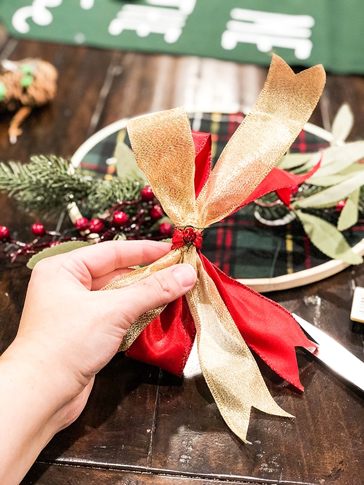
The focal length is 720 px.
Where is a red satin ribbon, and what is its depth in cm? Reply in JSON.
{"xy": [234, 295], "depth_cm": 44.7}
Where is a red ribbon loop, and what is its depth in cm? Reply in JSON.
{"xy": [186, 237], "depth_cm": 42.9}
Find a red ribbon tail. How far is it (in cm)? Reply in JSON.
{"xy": [262, 324], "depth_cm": 44.8}
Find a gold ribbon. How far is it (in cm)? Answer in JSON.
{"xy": [211, 207], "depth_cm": 43.0}
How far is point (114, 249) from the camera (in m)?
0.443
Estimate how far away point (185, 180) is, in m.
0.422
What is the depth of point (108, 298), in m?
0.405
